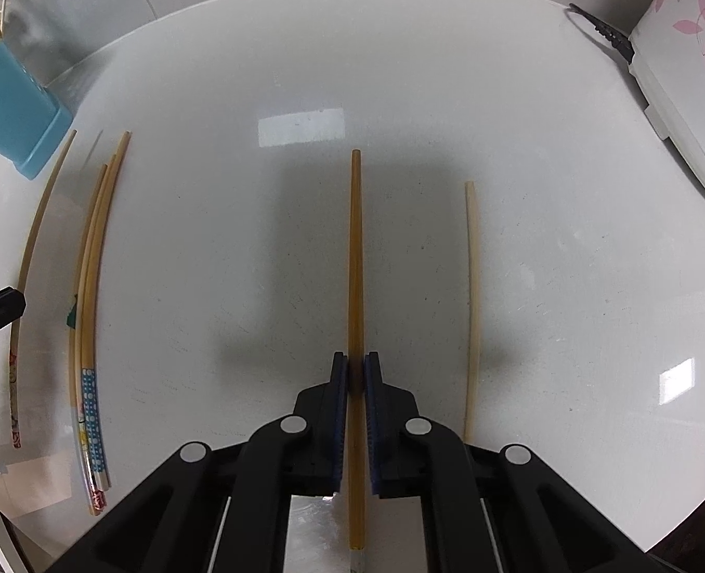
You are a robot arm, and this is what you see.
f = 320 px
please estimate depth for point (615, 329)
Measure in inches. Roughly 5.4 in.
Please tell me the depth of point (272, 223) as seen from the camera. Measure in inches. Roughly 6.1 in.
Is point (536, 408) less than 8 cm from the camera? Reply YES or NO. NO.
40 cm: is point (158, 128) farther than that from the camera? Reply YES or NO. NO.
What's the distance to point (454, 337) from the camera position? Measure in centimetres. Roughly 14.0 cm.
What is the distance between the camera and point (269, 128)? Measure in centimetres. Roughly 16.6 cm.
